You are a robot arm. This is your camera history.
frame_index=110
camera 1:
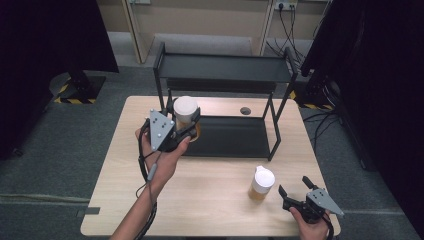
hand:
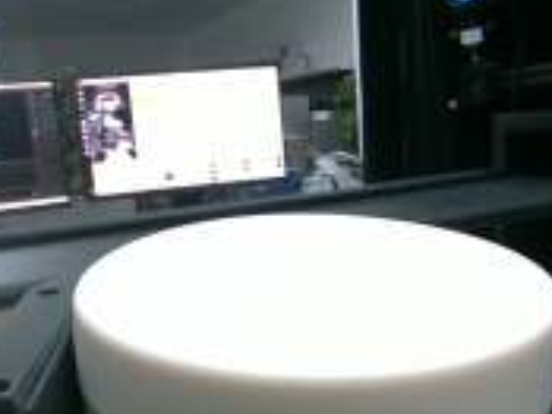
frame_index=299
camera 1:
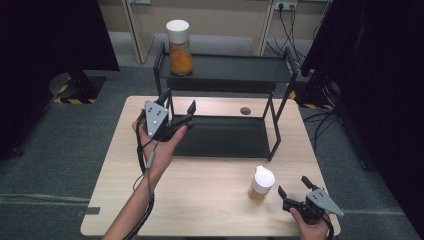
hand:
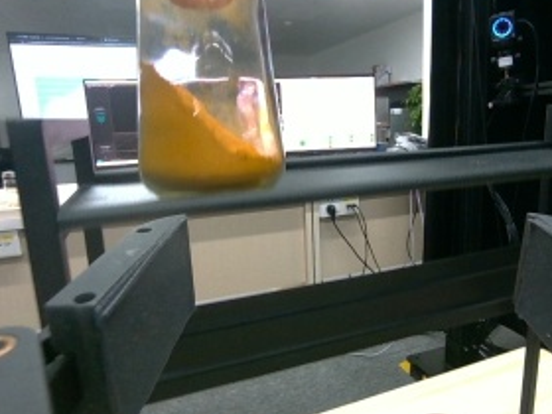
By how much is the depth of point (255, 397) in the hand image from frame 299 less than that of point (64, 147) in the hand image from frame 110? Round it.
1 foot.
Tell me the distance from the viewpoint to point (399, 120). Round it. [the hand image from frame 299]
16 feet.
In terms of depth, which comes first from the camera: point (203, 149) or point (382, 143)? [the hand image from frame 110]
Point (382, 143).
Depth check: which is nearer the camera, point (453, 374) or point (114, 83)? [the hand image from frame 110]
Point (453, 374).
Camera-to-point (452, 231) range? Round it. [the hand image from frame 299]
5 feet.
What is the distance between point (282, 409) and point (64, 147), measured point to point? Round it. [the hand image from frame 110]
6 feet.
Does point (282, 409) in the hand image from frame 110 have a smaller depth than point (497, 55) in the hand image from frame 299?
Yes.
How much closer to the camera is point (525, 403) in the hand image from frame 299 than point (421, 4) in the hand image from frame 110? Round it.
3 feet.
